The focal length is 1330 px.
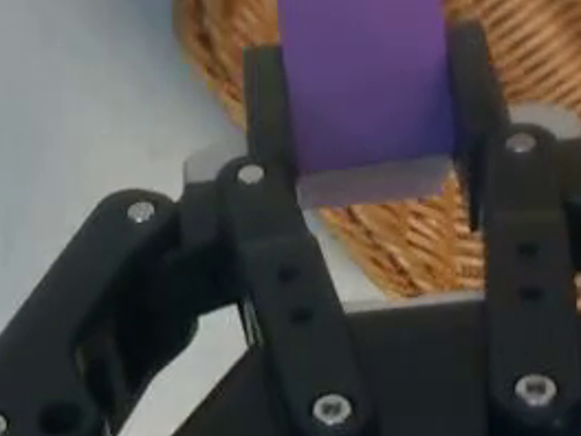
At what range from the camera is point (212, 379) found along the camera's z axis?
20.65 inches

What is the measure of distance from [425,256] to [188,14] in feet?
0.402

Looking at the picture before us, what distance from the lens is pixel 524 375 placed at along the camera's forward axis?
0.137m

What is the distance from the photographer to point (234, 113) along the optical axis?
1.200 ft

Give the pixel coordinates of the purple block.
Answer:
(362, 56)

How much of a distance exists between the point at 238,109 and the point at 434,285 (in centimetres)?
9.9

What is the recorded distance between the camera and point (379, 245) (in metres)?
0.409

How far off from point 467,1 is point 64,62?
12.8cm

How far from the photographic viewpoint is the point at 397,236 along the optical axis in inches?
16.36

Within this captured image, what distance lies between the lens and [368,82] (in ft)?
0.694

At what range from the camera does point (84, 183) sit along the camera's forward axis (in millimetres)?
464

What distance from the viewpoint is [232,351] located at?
1.681 feet

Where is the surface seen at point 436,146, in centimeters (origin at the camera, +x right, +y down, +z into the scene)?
(2.2, -1.1, 20.9)

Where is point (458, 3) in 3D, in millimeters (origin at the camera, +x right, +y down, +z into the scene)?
(50, -64, 412)
